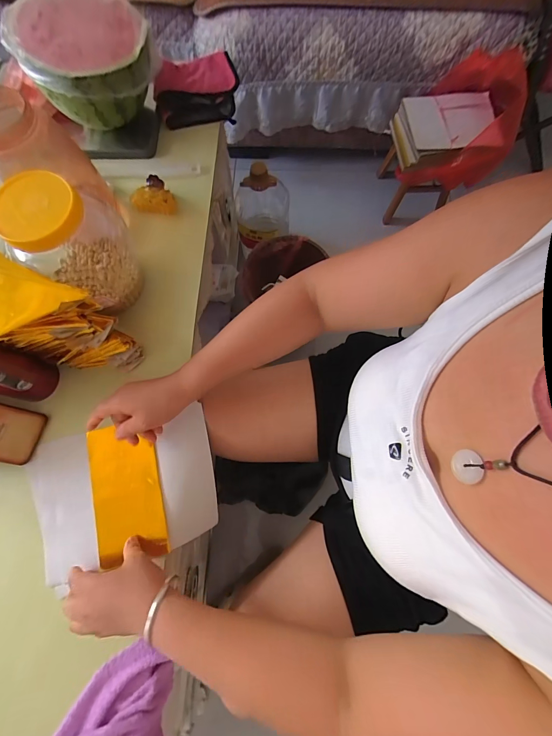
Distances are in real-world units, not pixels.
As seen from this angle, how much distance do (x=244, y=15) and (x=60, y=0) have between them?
0.506 metres

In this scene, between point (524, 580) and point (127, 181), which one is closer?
point (524, 580)

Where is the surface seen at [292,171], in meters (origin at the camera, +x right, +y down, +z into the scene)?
(0.062, -0.740, 1.213)

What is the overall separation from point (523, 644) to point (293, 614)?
11.62 inches

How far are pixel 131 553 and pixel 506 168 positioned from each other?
158.4cm

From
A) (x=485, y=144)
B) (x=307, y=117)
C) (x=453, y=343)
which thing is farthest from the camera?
(x=307, y=117)

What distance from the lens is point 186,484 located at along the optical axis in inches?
18.84

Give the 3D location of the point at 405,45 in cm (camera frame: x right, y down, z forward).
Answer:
(34.3, -85.1, 85.1)

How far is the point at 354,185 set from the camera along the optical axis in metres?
1.205

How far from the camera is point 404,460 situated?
0.307 meters

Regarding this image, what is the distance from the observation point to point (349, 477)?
18.01 inches

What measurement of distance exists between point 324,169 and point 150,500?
49.24 inches

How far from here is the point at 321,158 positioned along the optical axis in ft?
3.967

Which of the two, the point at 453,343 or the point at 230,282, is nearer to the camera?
the point at 453,343

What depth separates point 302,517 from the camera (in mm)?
826

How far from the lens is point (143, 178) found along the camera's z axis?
0.590 metres

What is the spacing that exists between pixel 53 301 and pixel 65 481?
0.884 ft

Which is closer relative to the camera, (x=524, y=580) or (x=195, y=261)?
(x=524, y=580)

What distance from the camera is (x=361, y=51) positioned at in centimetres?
84.7

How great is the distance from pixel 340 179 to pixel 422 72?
1.221 feet

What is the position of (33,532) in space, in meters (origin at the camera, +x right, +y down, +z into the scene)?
(-0.346, 0.235, 0.459)

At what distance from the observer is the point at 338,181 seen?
3.964 feet

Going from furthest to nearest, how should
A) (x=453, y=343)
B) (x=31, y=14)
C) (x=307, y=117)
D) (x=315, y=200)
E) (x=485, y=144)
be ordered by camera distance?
(x=315, y=200)
(x=307, y=117)
(x=485, y=144)
(x=31, y=14)
(x=453, y=343)
